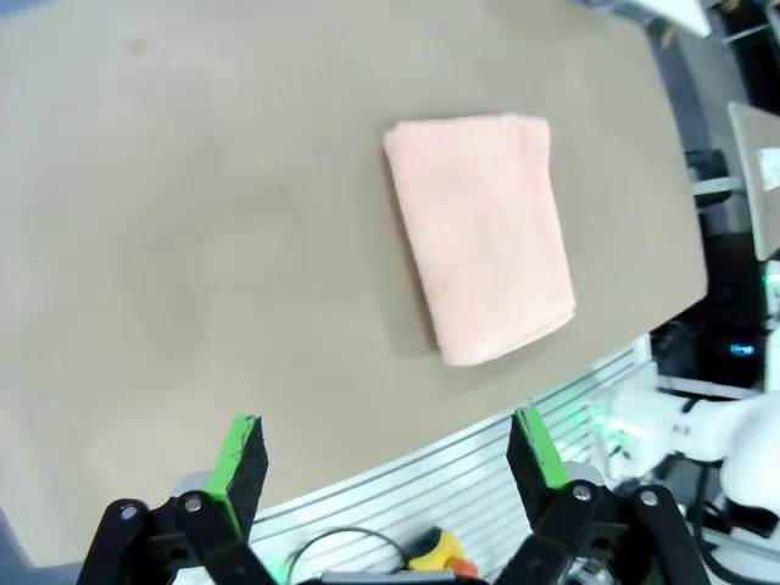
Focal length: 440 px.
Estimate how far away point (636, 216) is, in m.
0.654
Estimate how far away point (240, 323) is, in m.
0.399
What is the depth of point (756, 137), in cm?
121.3
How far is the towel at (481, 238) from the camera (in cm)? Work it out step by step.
Physical size ≈ 25.4 cm
Opposite edges: (464, 119), (499, 355)
Size in the image = √((499 - 464)² + (355 - 119)²) = 239 px
Depth = focal length · physical size / size in the image = 440 · 25.4 / 239 = 46.8 cm
